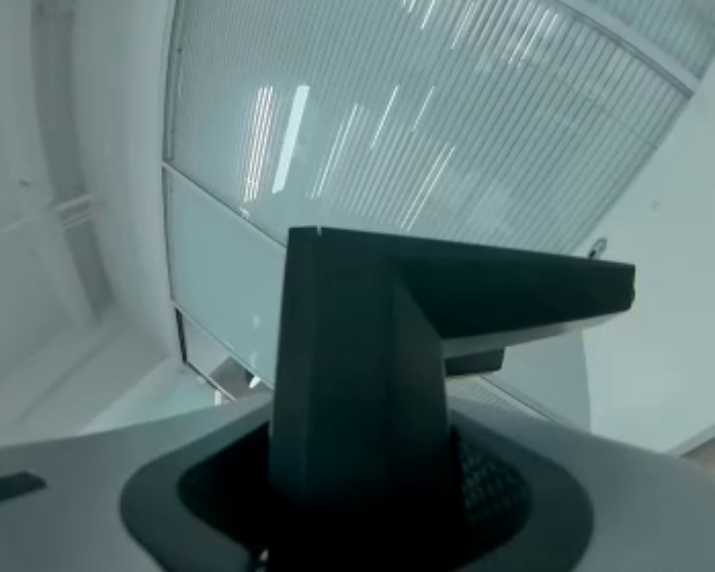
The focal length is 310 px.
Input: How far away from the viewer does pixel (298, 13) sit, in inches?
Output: 27.8 inches
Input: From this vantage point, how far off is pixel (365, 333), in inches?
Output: 3.4 inches
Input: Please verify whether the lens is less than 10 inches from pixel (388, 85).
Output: Nope
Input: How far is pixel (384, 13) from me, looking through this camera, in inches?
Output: 24.6 inches
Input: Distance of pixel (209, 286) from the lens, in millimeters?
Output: 1548 millimeters
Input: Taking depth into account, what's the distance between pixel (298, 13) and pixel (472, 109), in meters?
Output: 0.594 meters
